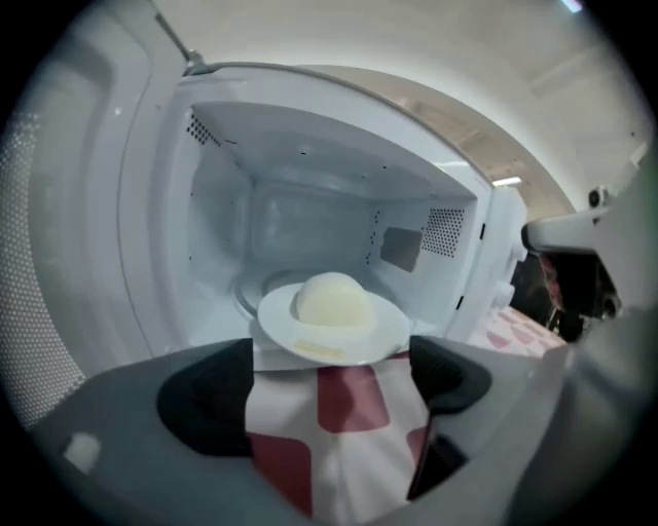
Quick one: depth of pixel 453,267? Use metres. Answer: ~0.170 metres
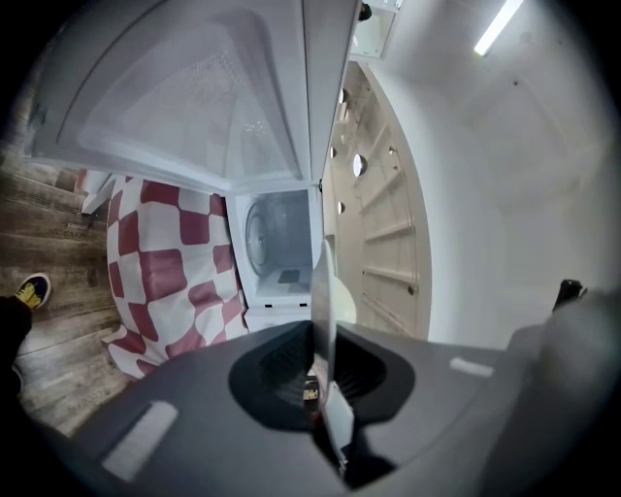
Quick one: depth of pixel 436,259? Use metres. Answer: ~1.251 metres
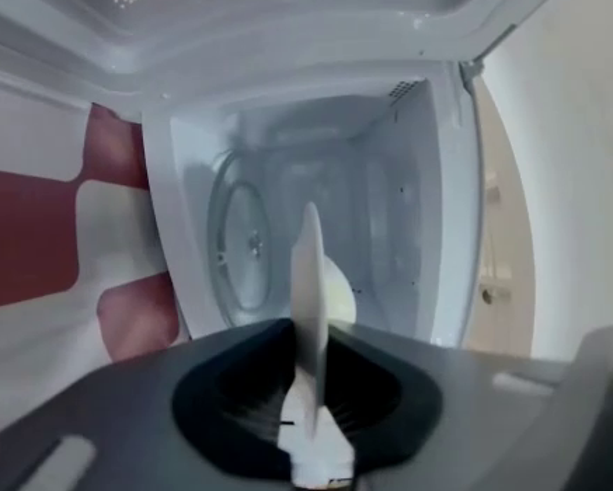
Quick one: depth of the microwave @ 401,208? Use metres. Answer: ~0.258 metres
